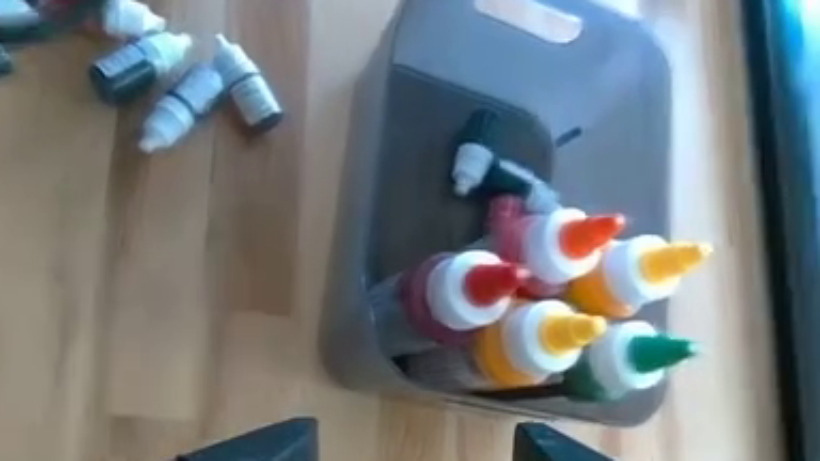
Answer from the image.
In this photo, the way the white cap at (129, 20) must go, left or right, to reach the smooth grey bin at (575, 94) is right.
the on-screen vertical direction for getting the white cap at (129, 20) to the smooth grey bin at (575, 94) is down
